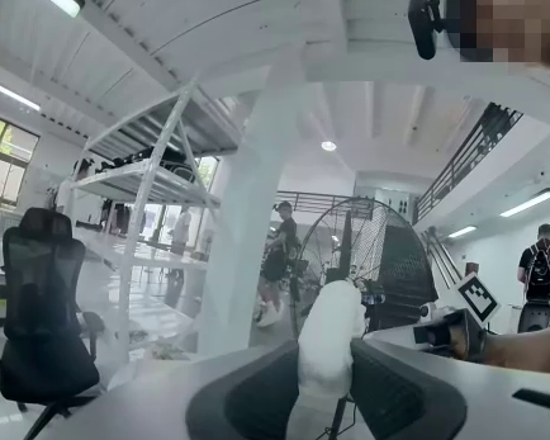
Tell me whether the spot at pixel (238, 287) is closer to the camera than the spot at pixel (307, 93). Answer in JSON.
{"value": true}
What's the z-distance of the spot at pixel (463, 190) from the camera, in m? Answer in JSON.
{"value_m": 2.204}
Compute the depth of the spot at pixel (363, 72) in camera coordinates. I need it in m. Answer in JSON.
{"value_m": 1.188}
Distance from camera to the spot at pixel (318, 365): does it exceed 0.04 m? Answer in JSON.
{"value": true}
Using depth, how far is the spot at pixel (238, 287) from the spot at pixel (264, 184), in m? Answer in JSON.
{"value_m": 0.607}
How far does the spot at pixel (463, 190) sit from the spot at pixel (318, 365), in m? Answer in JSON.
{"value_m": 3.739}
